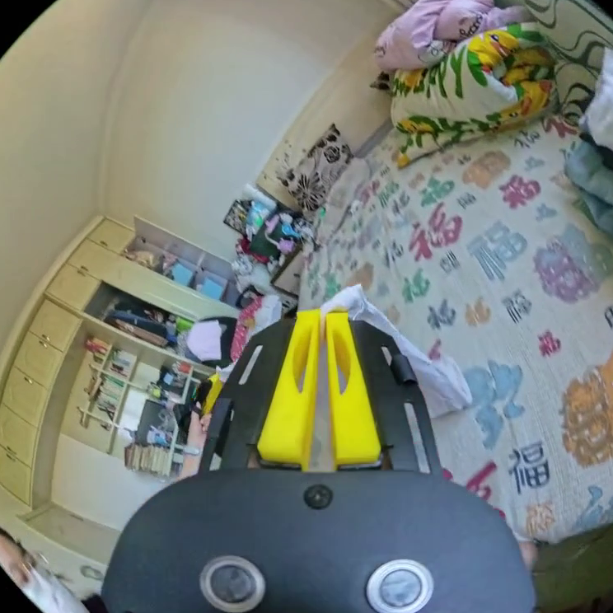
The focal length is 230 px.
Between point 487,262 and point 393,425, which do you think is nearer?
point 393,425

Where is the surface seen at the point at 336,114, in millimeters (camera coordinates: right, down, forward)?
(171, -1252, 1203)

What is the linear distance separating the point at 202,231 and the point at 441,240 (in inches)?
86.35

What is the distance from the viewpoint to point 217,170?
1.657 m

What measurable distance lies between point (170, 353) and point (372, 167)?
2.136 metres

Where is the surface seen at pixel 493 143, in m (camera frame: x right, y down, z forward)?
(0.563, -0.518, 0.464)

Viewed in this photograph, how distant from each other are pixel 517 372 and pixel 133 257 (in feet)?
9.572

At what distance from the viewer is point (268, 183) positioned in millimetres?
1673

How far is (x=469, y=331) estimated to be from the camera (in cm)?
38.8

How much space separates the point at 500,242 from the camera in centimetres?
38.1

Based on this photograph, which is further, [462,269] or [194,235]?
[194,235]

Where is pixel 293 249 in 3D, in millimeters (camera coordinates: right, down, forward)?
(-100, -434, 1728)

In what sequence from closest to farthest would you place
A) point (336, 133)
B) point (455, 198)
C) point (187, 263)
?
1. point (455, 198)
2. point (336, 133)
3. point (187, 263)

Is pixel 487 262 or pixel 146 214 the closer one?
pixel 487 262

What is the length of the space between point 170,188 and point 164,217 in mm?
354

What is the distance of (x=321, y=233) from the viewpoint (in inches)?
52.09

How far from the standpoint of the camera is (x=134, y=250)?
212.6 cm

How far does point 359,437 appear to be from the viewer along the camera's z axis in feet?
0.195

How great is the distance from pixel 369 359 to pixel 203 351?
5.484ft

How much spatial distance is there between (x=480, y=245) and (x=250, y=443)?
583mm

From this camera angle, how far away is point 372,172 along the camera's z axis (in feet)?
3.724

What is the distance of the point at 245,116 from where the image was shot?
1331mm

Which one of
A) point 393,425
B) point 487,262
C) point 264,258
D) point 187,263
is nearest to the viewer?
point 393,425
